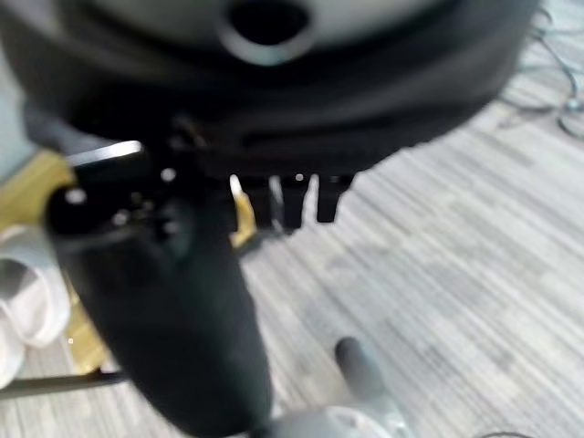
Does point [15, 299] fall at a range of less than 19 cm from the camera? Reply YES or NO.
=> NO
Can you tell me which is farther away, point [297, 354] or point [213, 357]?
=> Point [297, 354].
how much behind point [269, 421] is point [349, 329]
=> About 45.7 cm.
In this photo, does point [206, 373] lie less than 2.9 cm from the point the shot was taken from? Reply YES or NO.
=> NO
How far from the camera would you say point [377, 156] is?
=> I'd estimate 6.4 cm.
